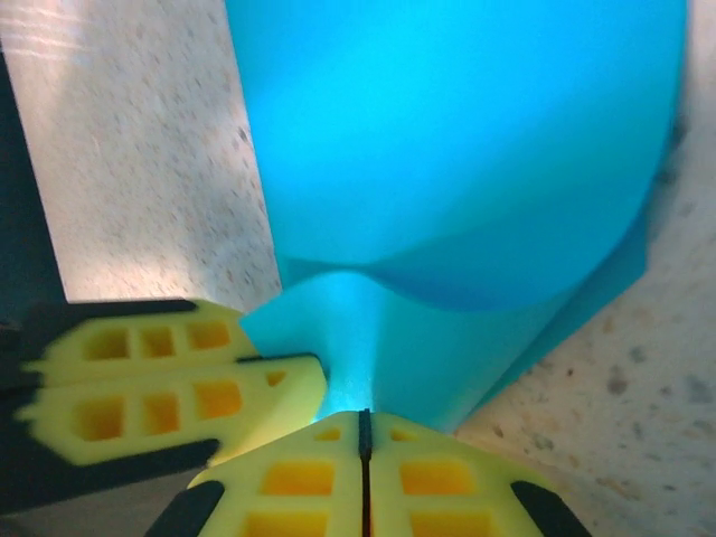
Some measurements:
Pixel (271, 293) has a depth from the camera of 5.5 in.
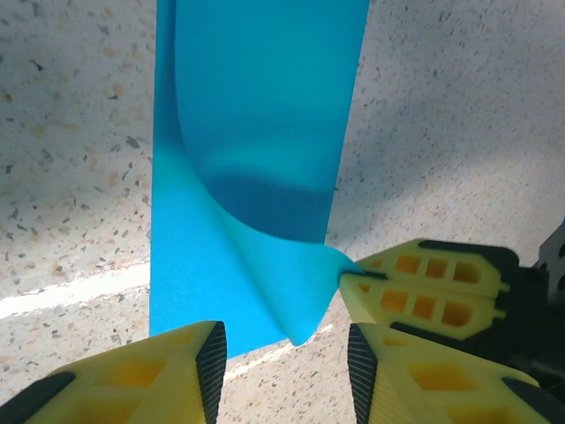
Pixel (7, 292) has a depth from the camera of 4.4 in.
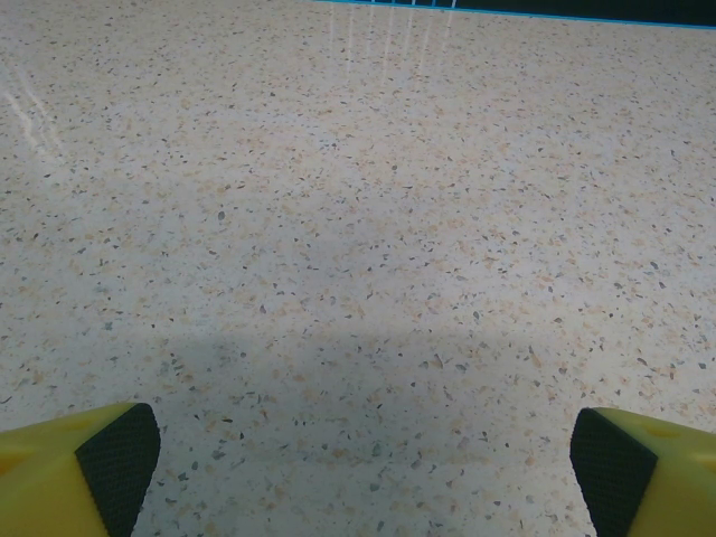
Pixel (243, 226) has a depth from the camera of 8.2 in.
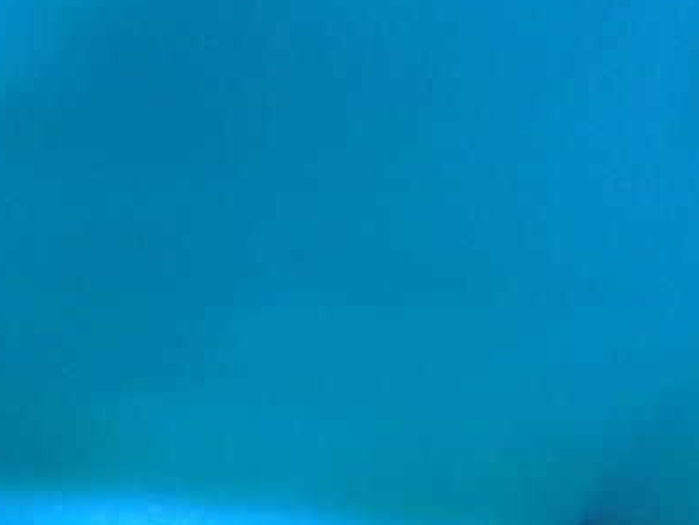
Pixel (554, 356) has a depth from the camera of 3.1 in.
